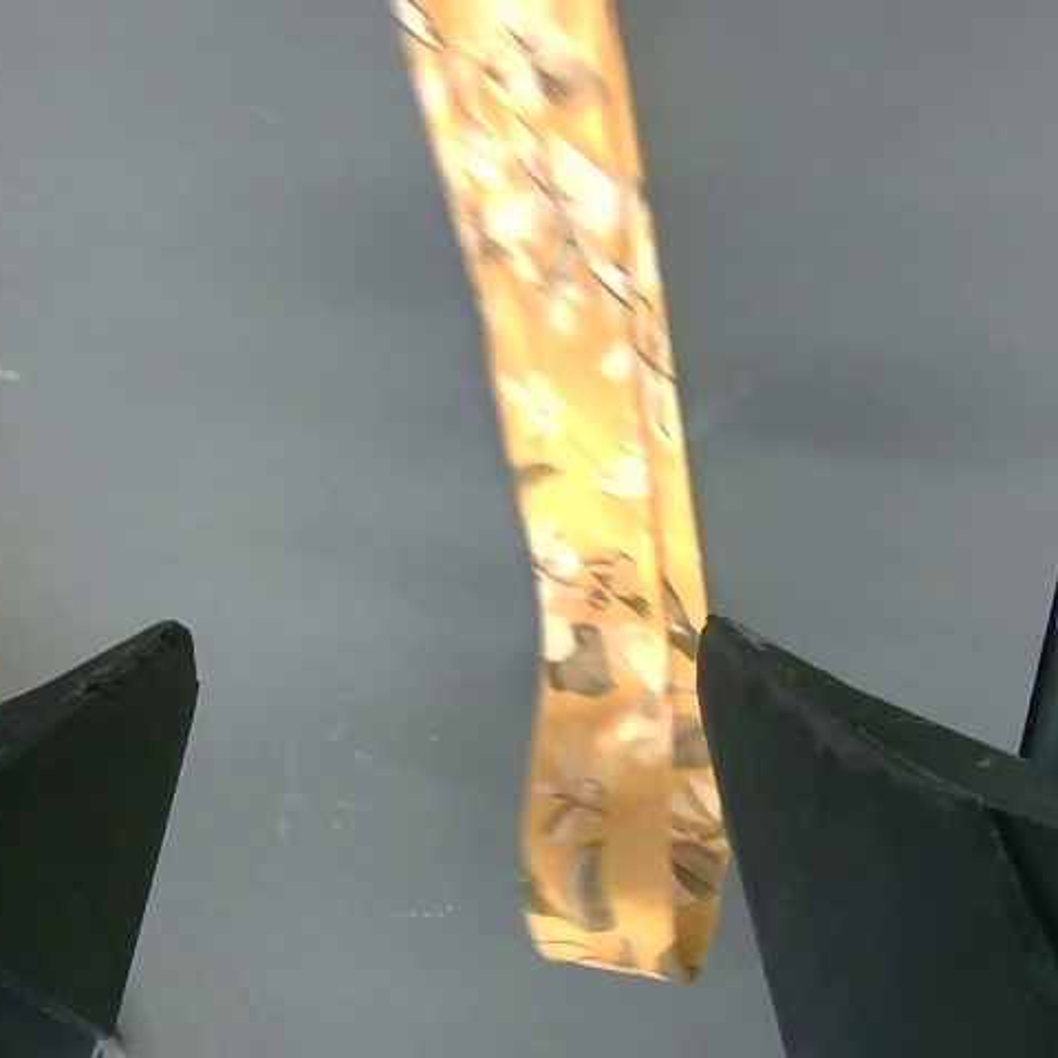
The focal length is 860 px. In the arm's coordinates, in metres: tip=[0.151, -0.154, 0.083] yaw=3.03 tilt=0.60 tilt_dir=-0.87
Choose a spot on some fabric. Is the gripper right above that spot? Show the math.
Fabric: pixel (521, 78)
Spot straight below the gripper: (571, 495)
Gap right in the picture ≈ -0.016 m
Gap up in the picture ≈ 0.088 m
Picture right, in the arm's axes = (cos(yaw), sin(yaw)) = (cos(3.03), sin(3.03)) = (-0.994, 0.111)
Picture up, in the arm's axes = (-sin(yaw), cos(yaw)) = (-0.111, -0.994)
Move = gap right · picture right + gap up · picture up = -0.016 · (-0.994, 0.111) + 0.088 · (-0.111, -0.994) = (0.006, -0.089) m
New position = tip + move = (0.151, -0.154) + (0.006, -0.089) = (0.157, -0.243) m
Length of the move = √(0.006² + (-0.089)²) = 0.089 m
Lined up (within 0.02 m)? 0.089 ≥ 0.02, so no
